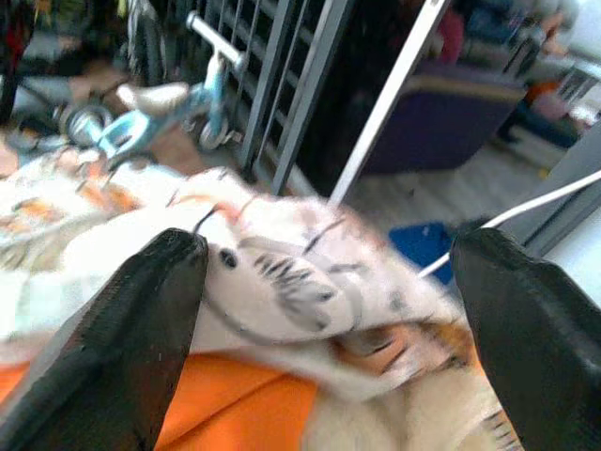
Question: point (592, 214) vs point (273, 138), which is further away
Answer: point (273, 138)

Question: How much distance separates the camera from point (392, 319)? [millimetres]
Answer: around 120 mm

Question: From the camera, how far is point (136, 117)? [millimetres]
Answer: around 1123 mm

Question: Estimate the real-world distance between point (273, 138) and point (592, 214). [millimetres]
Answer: around 896 mm

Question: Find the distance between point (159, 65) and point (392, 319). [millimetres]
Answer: around 1295 mm

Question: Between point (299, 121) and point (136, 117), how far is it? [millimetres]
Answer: around 482 mm

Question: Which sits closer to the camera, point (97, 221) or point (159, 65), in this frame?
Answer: point (97, 221)

